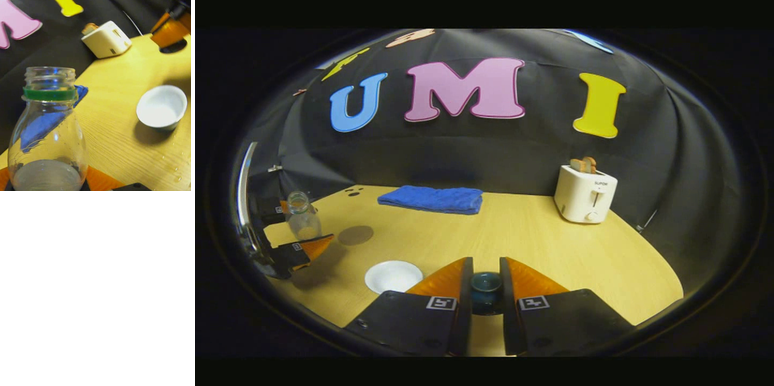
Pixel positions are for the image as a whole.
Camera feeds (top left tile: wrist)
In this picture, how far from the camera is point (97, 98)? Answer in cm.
Depth: 37.4 cm.
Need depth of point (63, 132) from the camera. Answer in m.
0.072 m.
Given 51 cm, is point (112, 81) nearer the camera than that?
Yep
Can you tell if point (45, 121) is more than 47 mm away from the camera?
Yep
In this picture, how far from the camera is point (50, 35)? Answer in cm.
I'd estimate 44.2 cm.
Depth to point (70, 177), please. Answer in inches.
Point (70, 177) sits about 2.7 in away.
